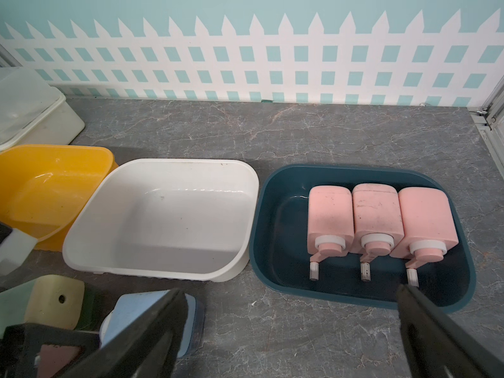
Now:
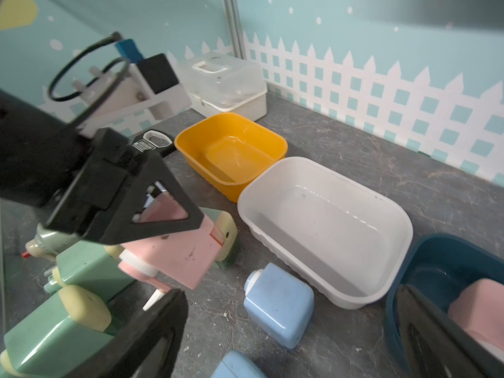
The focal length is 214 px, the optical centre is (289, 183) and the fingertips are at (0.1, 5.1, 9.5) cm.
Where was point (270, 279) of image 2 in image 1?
[125, 313]
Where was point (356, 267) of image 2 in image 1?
[233, 234]
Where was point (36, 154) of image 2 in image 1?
out of view
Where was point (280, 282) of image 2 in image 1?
[136, 309]
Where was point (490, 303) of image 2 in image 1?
[317, 205]
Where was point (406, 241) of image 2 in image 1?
[257, 189]
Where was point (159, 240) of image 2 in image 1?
out of view
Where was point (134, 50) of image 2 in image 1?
out of view
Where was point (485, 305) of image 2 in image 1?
[314, 209]
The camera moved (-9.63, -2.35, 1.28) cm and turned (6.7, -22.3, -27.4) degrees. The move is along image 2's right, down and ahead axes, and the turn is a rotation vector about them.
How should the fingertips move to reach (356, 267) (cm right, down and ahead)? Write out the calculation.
Same point in image 1: (233, 234)
Lens distortion: small
With the camera's turn undone = (233, 234) rotated by (-6.7, 22.3, 27.4) degrees = (291, 246)
Disparity in x = 291 - 356 = -65 px
Pixels from centre = 291 - 289 = 2 px
Depth = (focal length * move right - pixels from centre * move ahead) / disparity = (214 * (-9.63) - 2 * 1.28) / (-65) = (-2060.82 - 2.56) / (-65) = -2063.38 / (-65) = 31.7 cm
Right of the camera ~ 9.9 cm
Down from the camera ~ 11.6 cm
Offset = (right, down, depth) - fingertips = (9.9, 11.6, 31.7) - (0.1, 5.1, 9.5) = (9.8, 6.5, 22.2) cm
Between the fingers? no
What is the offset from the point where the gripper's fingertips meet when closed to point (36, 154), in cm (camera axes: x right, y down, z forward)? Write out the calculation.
Same point in image 1: out of view, so can't triangulate
Depth ~ 13.4 cm
Right of the camera = (x - centre x) * depth / focal length = (36 - 289) * 13.4 / 214 = -15.8 cm
Down from the camera = (y - centre y) * depth / focal length = (154 - 183) * 13.4 / 214 = -1.8 cm
Offset = (right, down, depth) - fingertips = (-15.8, -1.8, 13.4) - (0.1, 5.1, 9.5) = (-15.9, -6.9, 3.9) cm
Between the fingers? no
